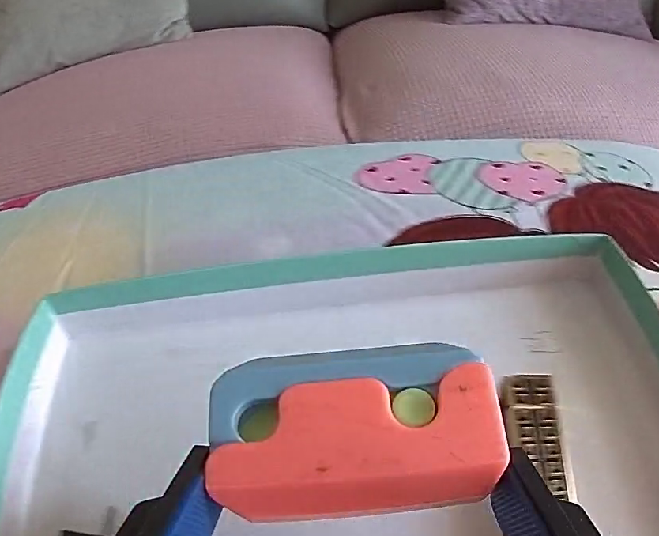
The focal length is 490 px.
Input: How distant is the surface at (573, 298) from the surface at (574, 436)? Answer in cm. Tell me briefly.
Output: Best guess: 8.2 cm.
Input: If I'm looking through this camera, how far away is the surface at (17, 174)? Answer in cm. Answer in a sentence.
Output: The depth is 43.1 cm.
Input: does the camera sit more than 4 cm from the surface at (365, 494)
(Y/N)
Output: Y.
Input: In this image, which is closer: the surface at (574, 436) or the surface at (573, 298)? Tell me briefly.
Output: Closer: the surface at (574, 436)
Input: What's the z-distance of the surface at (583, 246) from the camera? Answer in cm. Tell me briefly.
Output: Depth: 21.9 cm.
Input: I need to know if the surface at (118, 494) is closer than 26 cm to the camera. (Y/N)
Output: Y.
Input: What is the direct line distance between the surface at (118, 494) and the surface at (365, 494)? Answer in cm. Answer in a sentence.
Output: I'd say 12.3 cm.
